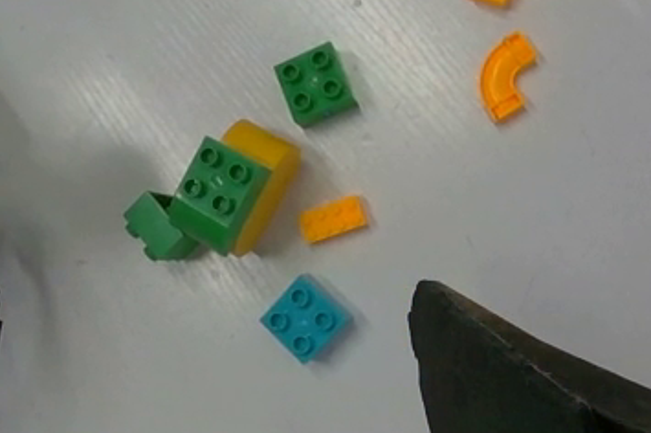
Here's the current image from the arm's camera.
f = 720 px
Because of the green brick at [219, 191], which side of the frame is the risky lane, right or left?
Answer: Left
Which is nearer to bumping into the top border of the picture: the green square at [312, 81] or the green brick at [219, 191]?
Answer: The green square
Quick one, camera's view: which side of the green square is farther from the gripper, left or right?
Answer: Right
